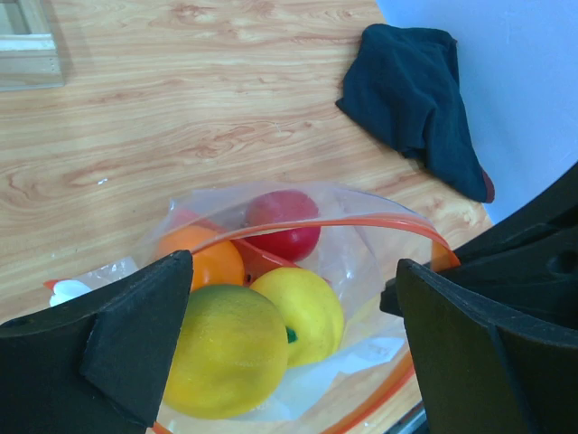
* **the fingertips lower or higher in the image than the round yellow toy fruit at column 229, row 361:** Higher.
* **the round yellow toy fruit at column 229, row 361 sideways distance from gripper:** 30 millimeters left.
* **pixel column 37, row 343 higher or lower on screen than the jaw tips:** Lower.
